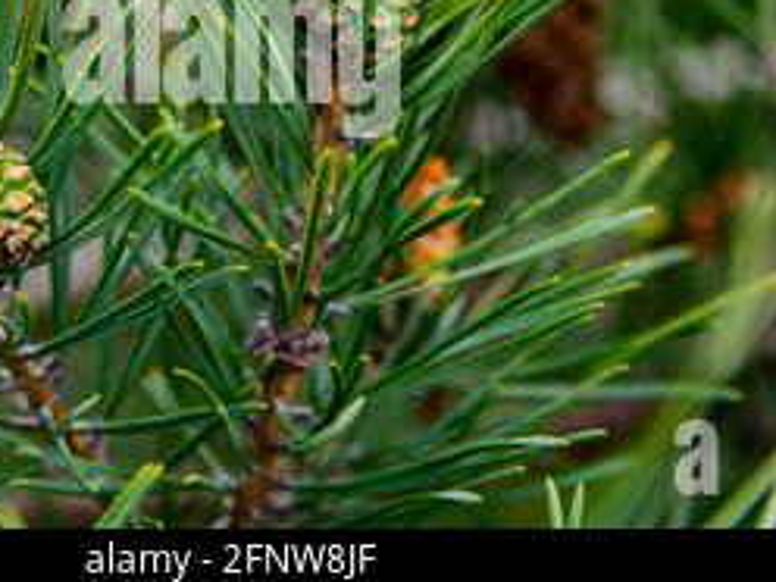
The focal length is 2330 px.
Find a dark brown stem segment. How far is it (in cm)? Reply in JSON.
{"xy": [280, 370], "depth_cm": 34.4}
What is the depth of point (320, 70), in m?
0.33
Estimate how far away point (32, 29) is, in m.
0.31
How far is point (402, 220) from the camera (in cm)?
32.3
